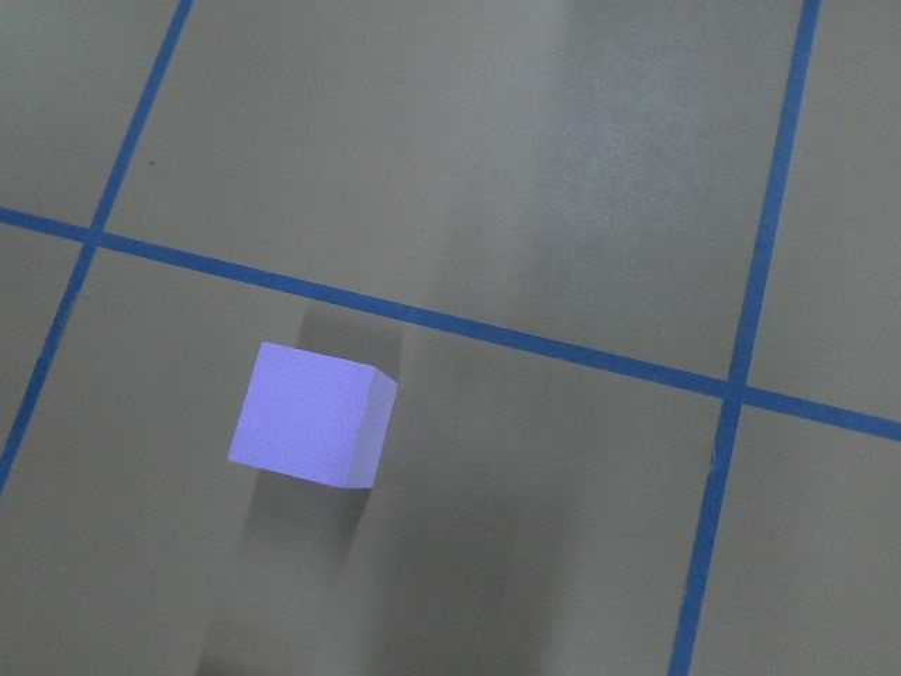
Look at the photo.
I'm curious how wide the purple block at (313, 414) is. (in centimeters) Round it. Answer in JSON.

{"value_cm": 8}

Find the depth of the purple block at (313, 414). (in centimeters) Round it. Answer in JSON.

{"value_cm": 32}

